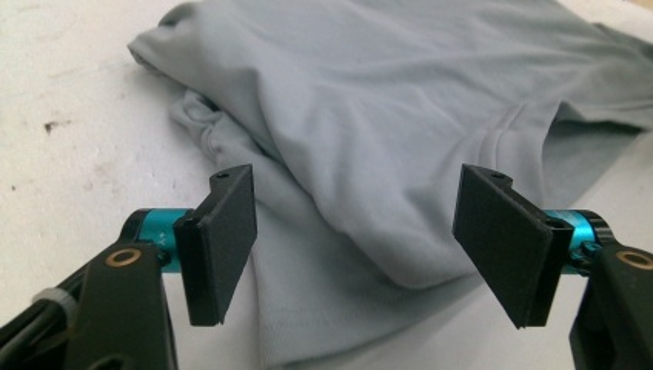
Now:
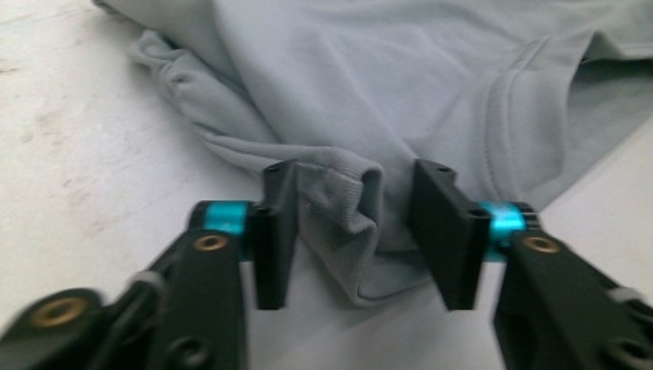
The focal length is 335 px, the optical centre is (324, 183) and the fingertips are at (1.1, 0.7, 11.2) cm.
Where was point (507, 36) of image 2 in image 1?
[493, 95]
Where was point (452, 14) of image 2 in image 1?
[446, 75]
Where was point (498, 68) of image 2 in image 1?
[486, 127]
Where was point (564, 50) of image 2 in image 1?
[538, 115]
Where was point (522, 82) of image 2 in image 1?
[506, 140]
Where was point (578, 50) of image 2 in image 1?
[549, 115]
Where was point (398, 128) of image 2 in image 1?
[407, 178]
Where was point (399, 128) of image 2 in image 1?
[408, 178]
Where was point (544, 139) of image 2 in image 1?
[525, 187]
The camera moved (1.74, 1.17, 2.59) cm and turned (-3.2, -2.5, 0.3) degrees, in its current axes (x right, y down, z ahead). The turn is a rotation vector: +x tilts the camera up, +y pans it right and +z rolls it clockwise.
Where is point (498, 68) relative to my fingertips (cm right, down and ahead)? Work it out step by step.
Match in image 1: (486, 127)
Lens distortion: small
With the camera's turn undone = (486, 127) rotated by (3.2, 2.5, -0.3) degrees = (506, 105)
Shift in y = 105 - 68 = 37 px
Pixels from centre = 105 - 183 = -78 px
Depth = (focal length * move down - pixels from centre * move ahead) / shift = (335 * 1.17 - (-78) * 2.59) / 37 = (391.95 - (-202.02)) / 37 = 593.97 / 37 = 16.1 cm
Right of the camera = (x - centre x) * depth / focal length = (498 - 324) * 16.1 / 335 = 8.4 cm
Down from the camera = (y - centre y) * depth / focal length = (68 - 183) * 16.1 / 335 = -5.5 cm
Offset = (right, down, depth) - fingertips = (8.4, -5.5, 16.1) - (1.1, 0.7, 11.2) = (7.3, -6.2, 4.9) cm
Between the fingers? no
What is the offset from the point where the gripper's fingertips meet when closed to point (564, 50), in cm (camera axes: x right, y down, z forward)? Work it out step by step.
Match in image 1: (538, 115)
Lens distortion: small
With the camera's turn undone = (538, 115) rotated by (3.2, 2.5, -0.3) degrees = (562, 92)
Shift in y = 92 - 50 = 42 px
Pixels from centre = 92 - 183 = -91 px
Depth = (focal length * move down - pixels from centre * move ahead) / shift = (335 * 1.17 - (-91) * 2.59) / 42 = (391.95 - (-235.69)) / 42 = 627.64 / 42 = 14.9 cm
Right of the camera ~ 10.8 cm
Down from the camera ~ -6.1 cm
Offset = (right, down, depth) - fingertips = (10.8, -6.1, 14.9) - (1.1, 0.7, 11.2) = (9.7, -6.8, 3.7) cm
Between the fingers? no
